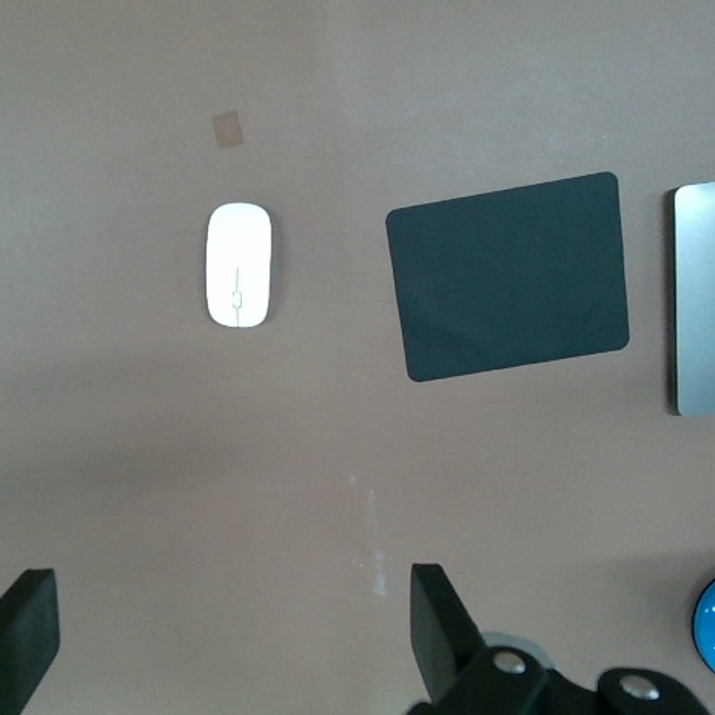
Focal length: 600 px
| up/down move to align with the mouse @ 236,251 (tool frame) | Up by 11.9 centimetres |
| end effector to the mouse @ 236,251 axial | 38.8 centimetres |
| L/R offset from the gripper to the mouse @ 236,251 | Left by 2.5 centimetres |
